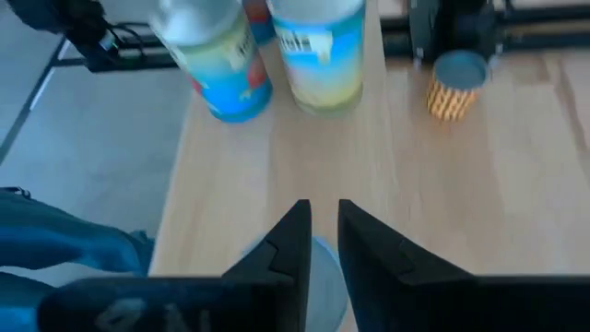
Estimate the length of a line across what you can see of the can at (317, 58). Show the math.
Actual span: about 6.1 cm
Edge pixels: (283, 58), (361, 58)
Span in the image = 361 - 283 = 78 px
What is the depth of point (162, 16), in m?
0.206
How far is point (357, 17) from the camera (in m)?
0.196
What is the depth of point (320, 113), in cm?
27.2
